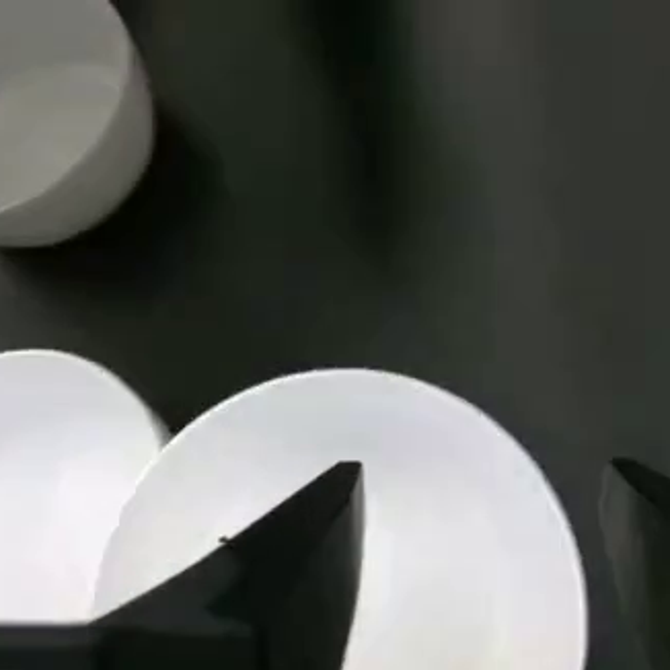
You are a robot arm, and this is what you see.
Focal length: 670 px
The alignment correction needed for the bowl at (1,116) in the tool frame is 10.8 in to the left and 2.5 in up.
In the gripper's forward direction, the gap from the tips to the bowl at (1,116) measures 13.8 in.
